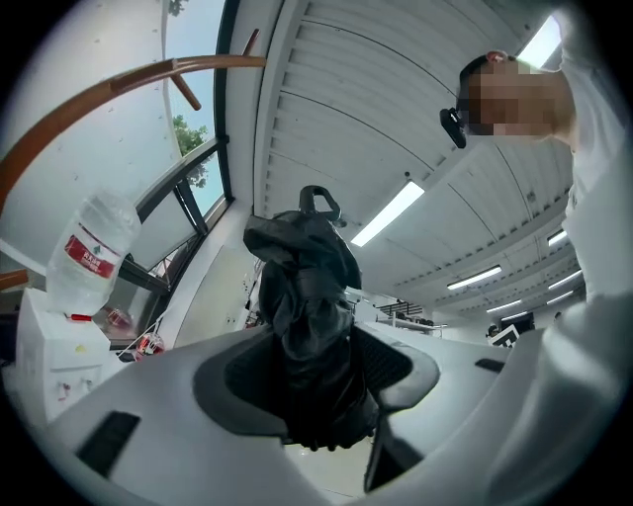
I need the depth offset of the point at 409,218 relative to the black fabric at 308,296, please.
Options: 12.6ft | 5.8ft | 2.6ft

5.8ft

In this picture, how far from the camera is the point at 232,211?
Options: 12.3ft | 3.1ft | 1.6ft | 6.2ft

6.2ft

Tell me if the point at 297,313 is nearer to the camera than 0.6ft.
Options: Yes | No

Yes

